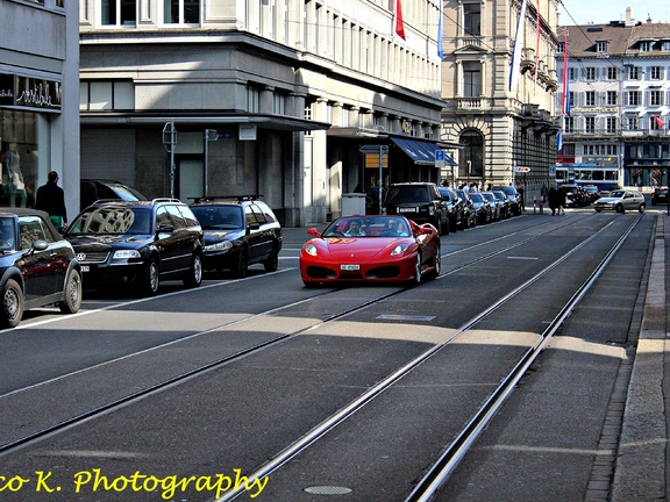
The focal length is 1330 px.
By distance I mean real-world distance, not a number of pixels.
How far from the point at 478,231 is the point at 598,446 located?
44.6 m

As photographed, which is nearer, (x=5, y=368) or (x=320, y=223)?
(x=5, y=368)

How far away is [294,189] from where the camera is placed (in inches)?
2054

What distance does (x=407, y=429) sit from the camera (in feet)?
31.4

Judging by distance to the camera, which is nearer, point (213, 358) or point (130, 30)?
point (213, 358)

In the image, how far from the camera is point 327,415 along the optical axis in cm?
1010

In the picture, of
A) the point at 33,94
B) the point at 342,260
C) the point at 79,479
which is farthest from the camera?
the point at 33,94

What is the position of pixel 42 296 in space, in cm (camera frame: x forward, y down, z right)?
(1747, 60, -385)

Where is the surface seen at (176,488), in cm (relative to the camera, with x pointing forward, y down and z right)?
(752, 135, -90)

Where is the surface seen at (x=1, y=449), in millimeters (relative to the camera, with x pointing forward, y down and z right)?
(8670, 1295, -2175)

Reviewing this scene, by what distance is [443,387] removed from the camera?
38.2 ft

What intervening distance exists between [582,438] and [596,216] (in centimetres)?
7101

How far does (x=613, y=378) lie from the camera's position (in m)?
12.5

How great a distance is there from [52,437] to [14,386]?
104 inches

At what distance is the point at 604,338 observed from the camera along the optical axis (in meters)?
15.8

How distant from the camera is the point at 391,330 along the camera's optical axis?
1605cm

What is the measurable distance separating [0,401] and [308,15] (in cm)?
4402

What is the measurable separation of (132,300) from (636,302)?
7.97 m

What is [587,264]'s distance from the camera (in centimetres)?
3120

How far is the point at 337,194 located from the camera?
6106 centimetres

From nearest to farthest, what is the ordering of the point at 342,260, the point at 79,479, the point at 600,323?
the point at 79,479, the point at 600,323, the point at 342,260

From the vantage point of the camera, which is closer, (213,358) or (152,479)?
(152,479)

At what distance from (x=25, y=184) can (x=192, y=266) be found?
29.9 ft
